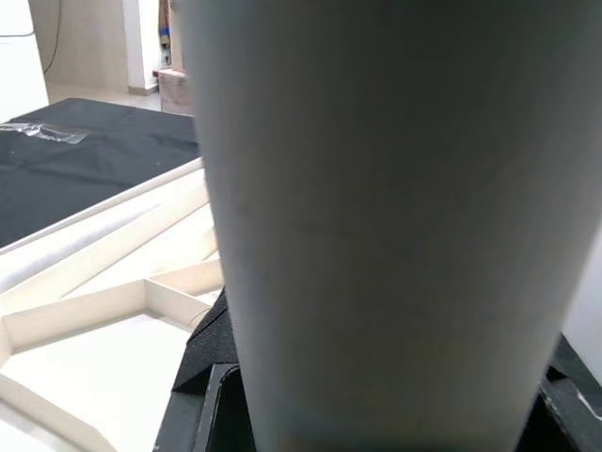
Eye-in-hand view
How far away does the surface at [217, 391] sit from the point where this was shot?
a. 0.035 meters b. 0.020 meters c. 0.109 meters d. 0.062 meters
d. 0.062 meters
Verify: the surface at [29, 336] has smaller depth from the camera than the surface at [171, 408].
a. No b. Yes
a. No
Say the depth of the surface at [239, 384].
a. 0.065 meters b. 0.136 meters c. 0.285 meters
a. 0.065 meters
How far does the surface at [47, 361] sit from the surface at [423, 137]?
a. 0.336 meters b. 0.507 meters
a. 0.336 meters
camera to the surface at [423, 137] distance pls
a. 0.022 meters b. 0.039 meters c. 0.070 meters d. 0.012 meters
b. 0.039 meters
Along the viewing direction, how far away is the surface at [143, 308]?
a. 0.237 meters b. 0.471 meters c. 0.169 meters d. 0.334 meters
d. 0.334 meters
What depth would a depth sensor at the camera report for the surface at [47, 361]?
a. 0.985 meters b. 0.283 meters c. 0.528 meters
b. 0.283 meters
